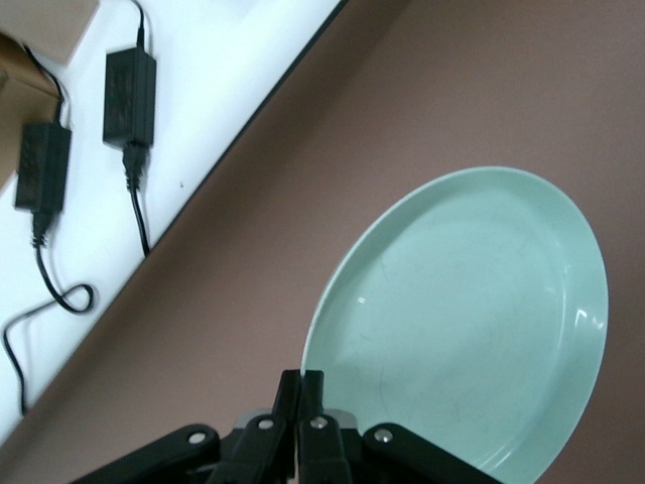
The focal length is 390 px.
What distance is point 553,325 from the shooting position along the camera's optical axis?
202 mm

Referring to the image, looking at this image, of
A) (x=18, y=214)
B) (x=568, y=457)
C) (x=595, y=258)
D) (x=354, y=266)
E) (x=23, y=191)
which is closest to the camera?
(x=354, y=266)

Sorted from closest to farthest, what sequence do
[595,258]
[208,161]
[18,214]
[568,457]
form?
[595,258], [568,457], [208,161], [18,214]

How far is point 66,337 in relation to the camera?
1.439 ft

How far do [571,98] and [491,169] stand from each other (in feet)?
0.650

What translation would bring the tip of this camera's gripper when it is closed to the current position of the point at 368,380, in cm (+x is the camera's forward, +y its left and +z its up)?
(0.7, -2.9, 0.3)

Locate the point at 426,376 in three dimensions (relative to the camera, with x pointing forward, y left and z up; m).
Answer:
(0.182, -0.047, -0.061)

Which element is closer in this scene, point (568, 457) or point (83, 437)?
point (568, 457)

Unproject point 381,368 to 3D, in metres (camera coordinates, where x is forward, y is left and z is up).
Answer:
(0.173, -0.025, -0.054)

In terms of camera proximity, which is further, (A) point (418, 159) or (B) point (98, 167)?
(B) point (98, 167)

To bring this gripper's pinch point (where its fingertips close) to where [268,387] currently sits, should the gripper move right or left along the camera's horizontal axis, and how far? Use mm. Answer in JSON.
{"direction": "left", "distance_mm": 41}

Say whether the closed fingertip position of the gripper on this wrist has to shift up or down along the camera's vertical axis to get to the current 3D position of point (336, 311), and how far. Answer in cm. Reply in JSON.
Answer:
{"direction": "up", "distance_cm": 3.6}

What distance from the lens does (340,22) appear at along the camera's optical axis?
1.208ft

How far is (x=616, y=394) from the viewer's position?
10.66 inches

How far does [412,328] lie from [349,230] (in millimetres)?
177

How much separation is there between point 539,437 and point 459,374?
0.060m

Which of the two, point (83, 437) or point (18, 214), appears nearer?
point (83, 437)

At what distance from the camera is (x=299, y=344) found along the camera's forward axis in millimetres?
348

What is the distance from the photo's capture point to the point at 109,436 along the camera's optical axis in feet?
1.326

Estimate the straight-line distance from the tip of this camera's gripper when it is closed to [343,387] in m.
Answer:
0.018

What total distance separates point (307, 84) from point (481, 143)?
0.170m

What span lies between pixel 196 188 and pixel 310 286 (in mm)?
165

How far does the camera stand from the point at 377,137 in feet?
1.128

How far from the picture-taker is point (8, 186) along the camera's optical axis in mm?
488

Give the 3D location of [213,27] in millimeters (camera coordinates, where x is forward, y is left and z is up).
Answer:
(420, 122, 237)

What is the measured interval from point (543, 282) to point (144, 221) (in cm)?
38.4

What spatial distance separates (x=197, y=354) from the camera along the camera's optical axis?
381 millimetres
